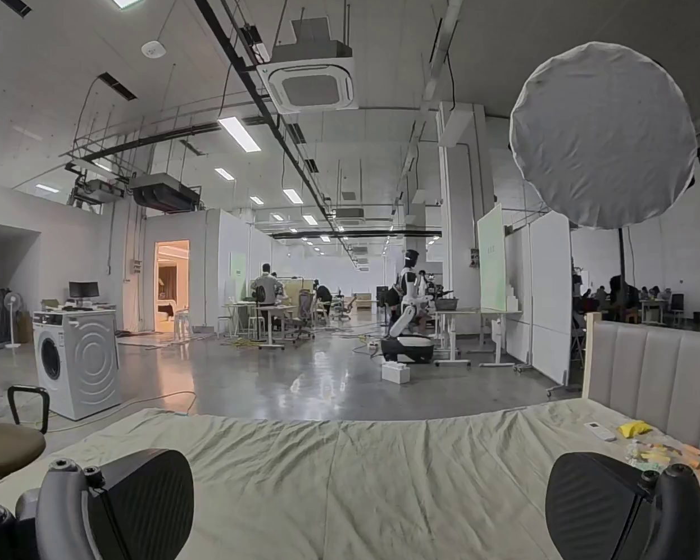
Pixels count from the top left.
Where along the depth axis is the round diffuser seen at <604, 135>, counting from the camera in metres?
0.92 m
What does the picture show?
A large open workspace with a cloth-covered surface in front, a white washing machine on the left, and desks, people and a robot further back.
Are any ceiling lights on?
Yes, several are on.
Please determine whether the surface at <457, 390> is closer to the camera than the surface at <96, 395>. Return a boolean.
False
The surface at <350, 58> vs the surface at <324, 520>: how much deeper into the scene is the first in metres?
2.19 m
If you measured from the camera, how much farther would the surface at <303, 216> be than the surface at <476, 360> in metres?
4.22 m
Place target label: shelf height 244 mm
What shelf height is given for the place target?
The shelf height given is 244 mm.
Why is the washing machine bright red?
It isn't red; it's white.
